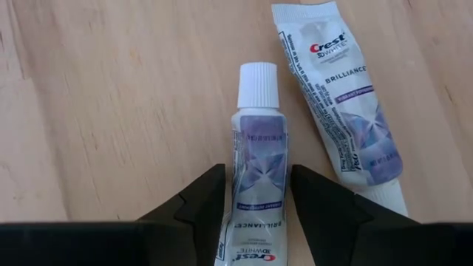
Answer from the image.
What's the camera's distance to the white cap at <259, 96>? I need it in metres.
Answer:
Looks like 0.09 metres.
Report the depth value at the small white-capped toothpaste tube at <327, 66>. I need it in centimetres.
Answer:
Its depth is about 9 centimetres.
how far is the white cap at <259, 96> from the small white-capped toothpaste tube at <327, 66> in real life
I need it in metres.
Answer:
Best guess: 0.03 metres.
